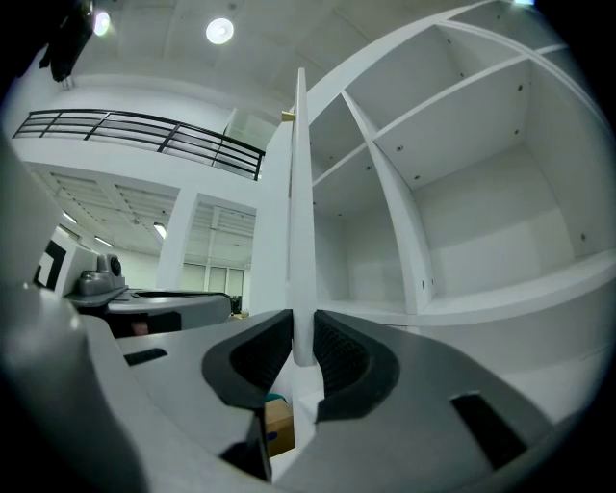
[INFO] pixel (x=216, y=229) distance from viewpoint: 104.8 in
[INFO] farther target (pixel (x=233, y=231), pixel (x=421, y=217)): pixel (x=233, y=231)
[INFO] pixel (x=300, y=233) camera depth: 4.7 in
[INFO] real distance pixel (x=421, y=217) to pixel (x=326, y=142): 18.5 in
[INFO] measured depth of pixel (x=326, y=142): 21.4 in
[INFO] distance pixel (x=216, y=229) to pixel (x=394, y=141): 123.0 in
